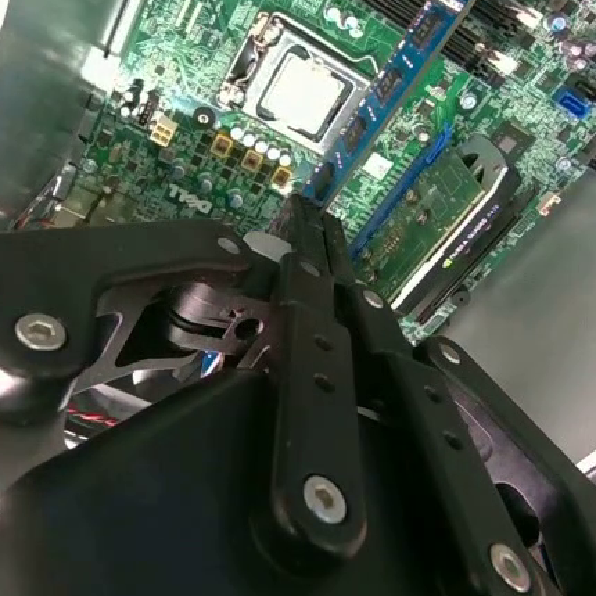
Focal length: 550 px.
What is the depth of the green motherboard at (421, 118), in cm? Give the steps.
True size ≈ 25.3 cm
Edges: (130, 29), (590, 170)
Size in pixels = √((590 − 130)² + (170 − 29)²) = 481 px
Depth = focal length × true size ÷ size in pixels = 550 × 25.3 ÷ 481 = 28.9 cm
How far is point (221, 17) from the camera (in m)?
0.263
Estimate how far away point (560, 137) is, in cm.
28.6
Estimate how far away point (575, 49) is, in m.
0.254
